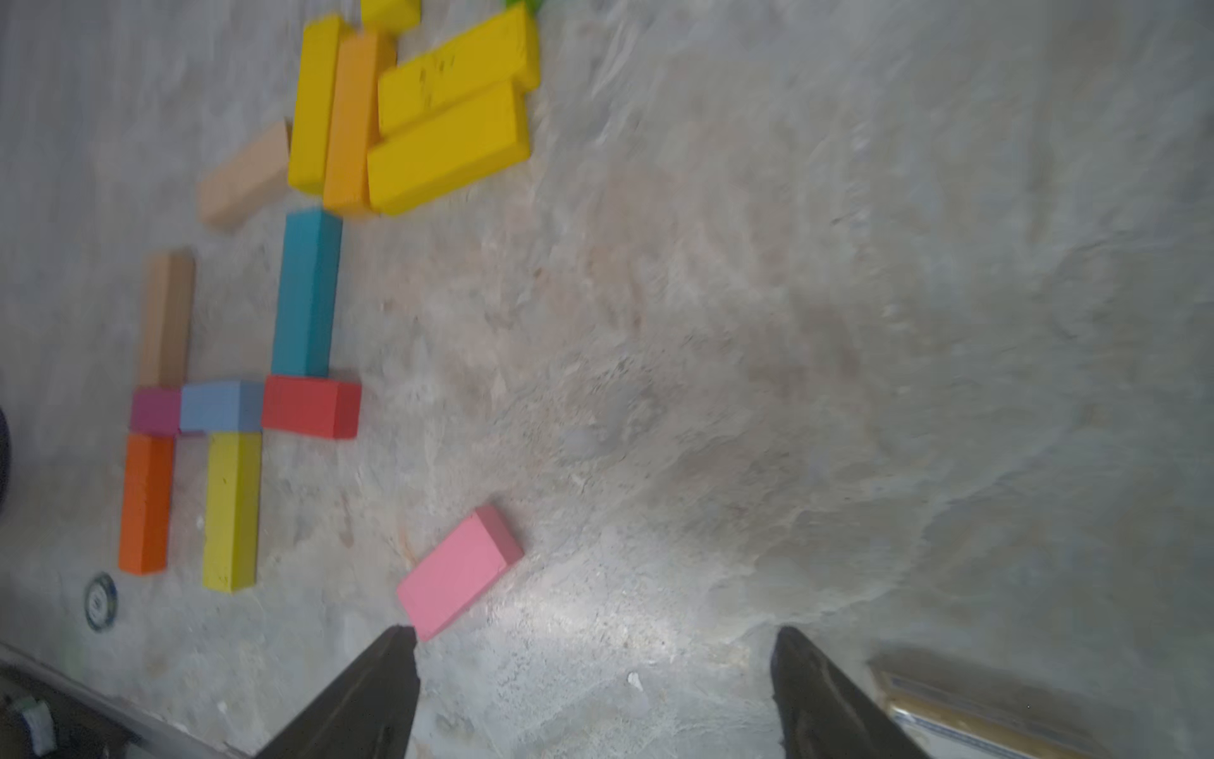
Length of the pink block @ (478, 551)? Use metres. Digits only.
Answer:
0.065
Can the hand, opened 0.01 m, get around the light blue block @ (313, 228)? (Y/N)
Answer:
N
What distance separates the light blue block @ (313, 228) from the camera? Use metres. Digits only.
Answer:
0.244
